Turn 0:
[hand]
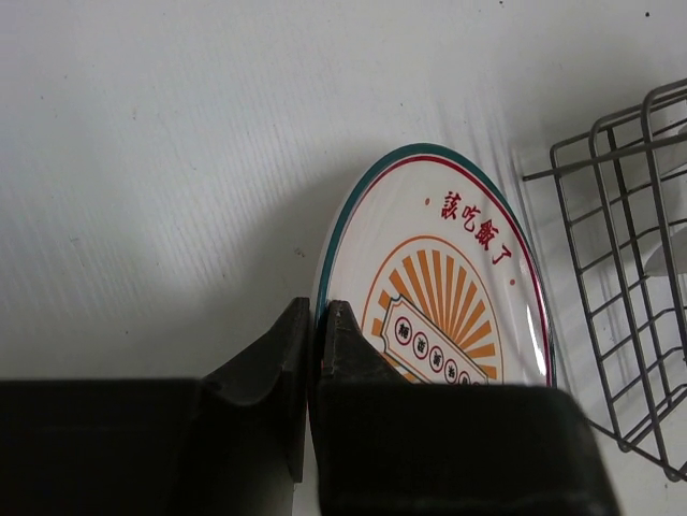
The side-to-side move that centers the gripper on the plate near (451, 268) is 63 mm right.
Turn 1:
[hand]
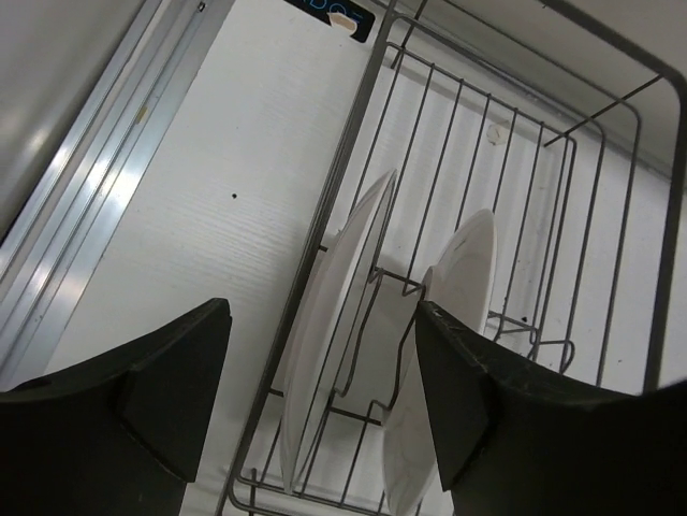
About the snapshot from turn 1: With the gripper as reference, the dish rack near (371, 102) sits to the right.
